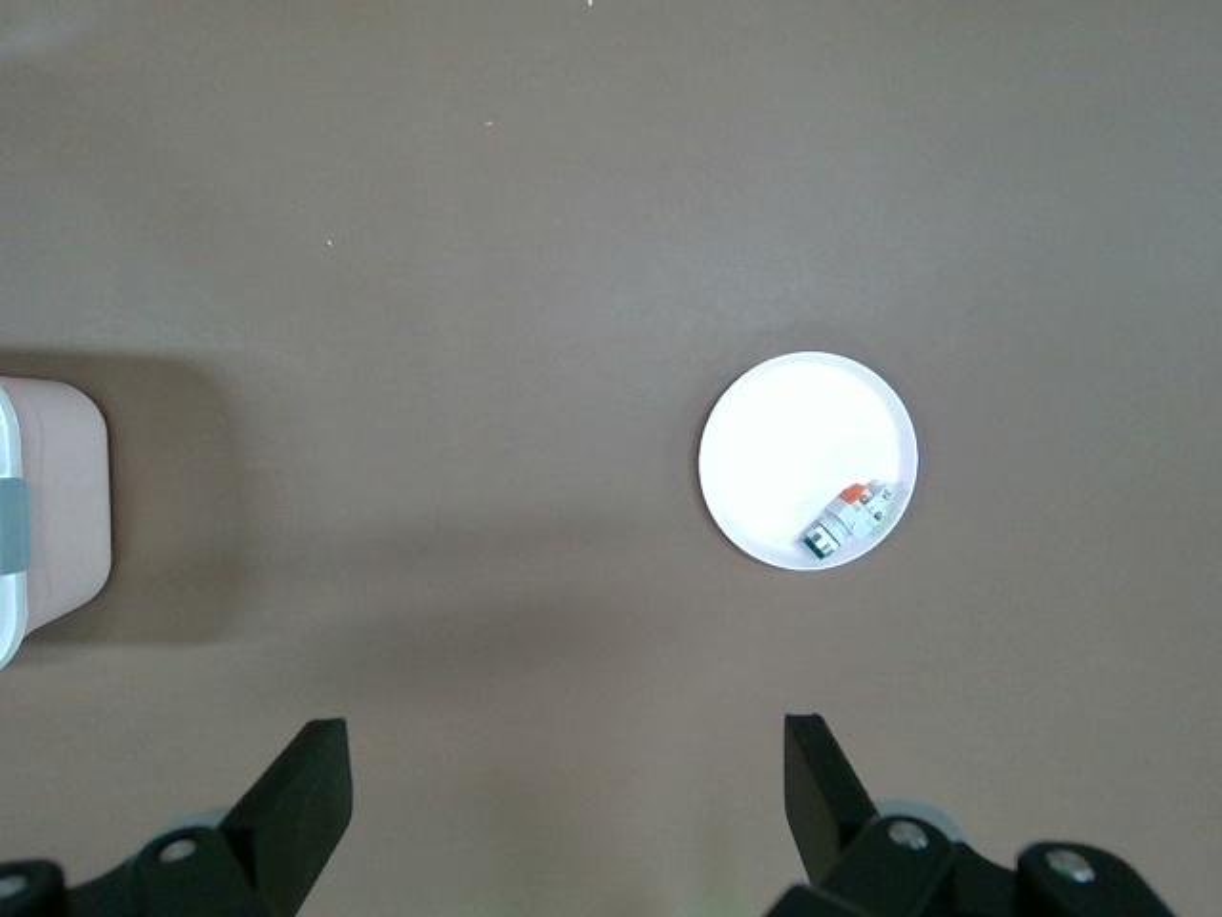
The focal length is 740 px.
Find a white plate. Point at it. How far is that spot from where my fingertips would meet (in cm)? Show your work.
Where the fingertips would meet: at (566, 730), depth ≈ 16.4 cm
White plate: at (808, 425), depth ≈ 63.0 cm
Ahead = object depth − fingertip depth = 63.0 − 16.4 = 46.6 cm
Right of the fingertips ≈ 17.6 cm
Down from the fingertips ≈ -9.1 cm
Distance = √(ahead² + right² + down²) = √(46.6² + 17.6² + (-9.1)²) = 50.6 cm
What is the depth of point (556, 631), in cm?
65.4
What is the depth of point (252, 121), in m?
0.61
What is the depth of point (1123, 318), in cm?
62.6
